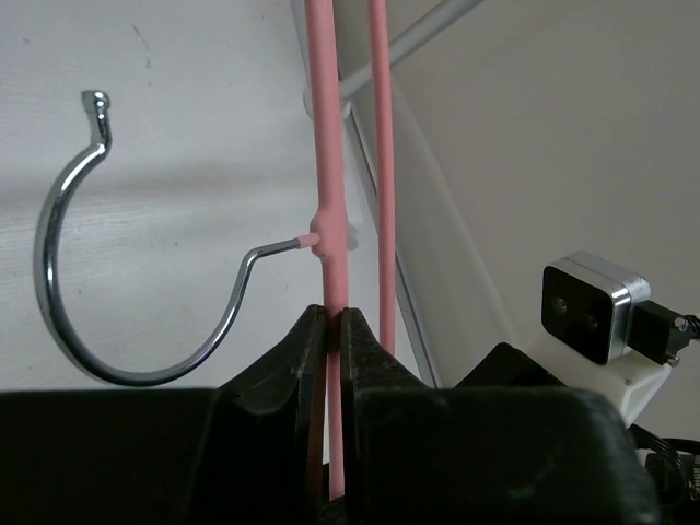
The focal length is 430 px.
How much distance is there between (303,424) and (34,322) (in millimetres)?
309

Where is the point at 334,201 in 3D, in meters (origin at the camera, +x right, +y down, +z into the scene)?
(-0.006, -0.020, 0.129)

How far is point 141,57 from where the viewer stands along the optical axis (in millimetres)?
398

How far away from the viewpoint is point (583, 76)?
462 mm

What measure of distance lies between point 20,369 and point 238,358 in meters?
0.167

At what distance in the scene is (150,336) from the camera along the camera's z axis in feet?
1.144

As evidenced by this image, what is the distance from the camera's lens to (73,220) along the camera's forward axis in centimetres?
32.7

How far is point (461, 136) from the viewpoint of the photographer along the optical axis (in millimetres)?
572

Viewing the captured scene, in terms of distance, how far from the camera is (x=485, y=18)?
0.516 meters

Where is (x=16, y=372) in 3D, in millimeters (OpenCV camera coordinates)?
(-224, 69, 283)

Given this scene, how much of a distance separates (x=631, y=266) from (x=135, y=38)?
0.562 metres

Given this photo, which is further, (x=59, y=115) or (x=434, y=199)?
(x=434, y=199)

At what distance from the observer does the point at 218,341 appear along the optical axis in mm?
381

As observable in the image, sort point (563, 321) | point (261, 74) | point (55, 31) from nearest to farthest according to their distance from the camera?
point (563, 321) → point (55, 31) → point (261, 74)

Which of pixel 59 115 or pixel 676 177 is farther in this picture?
pixel 676 177

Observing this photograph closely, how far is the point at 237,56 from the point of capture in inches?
19.01

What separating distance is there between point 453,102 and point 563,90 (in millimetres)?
139
